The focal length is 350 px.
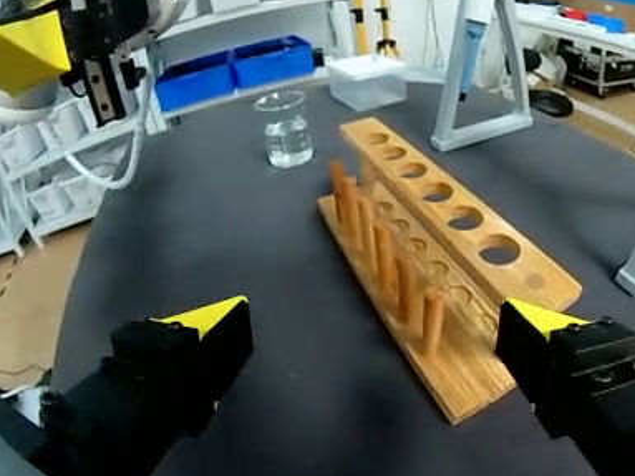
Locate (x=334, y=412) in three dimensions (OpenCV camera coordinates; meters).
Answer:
(0.006, 0.108, 0.197)

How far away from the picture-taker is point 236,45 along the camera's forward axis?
6.596 ft

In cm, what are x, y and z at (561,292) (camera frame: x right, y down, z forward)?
(10.5, 2.9, 12.6)

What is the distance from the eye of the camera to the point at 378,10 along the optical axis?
1678 millimetres

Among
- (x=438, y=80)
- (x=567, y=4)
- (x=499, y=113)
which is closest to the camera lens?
(x=499, y=113)

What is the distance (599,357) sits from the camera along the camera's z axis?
5.7cm

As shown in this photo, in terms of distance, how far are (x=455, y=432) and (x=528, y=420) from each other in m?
0.04

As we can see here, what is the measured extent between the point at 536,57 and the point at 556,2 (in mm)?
636

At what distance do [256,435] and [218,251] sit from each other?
190 millimetres

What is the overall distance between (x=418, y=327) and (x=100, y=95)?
8.83 inches

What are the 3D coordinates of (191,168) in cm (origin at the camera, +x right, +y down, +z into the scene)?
(-19.2, -9.7, 49.6)

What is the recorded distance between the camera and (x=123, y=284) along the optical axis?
321mm

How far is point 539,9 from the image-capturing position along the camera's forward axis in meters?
1.45

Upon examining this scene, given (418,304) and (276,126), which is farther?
(276,126)

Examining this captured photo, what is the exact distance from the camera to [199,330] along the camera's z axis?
0.288 ft

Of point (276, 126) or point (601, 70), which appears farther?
point (601, 70)

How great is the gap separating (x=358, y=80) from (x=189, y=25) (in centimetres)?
136.7

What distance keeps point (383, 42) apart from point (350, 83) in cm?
156.8

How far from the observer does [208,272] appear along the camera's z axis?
31.6cm

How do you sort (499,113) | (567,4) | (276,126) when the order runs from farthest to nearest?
(567,4) → (499,113) → (276,126)

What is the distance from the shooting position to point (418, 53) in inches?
90.08

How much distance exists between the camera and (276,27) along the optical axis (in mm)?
1995
